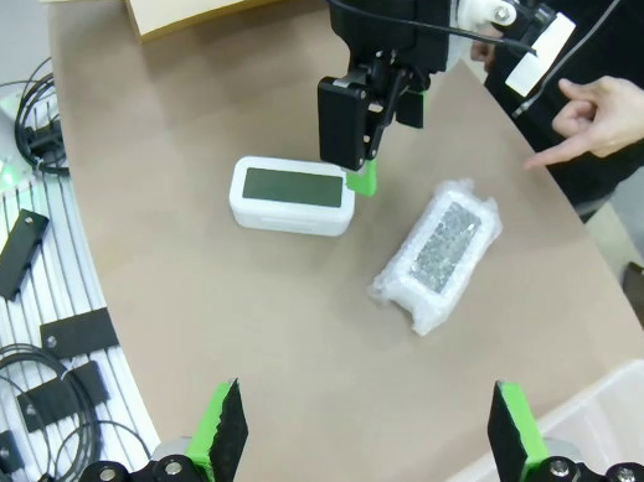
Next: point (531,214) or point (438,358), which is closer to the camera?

point (438,358)

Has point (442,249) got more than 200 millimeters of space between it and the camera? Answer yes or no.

Yes.

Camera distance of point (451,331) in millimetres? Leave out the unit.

486

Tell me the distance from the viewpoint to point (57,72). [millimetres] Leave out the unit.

598

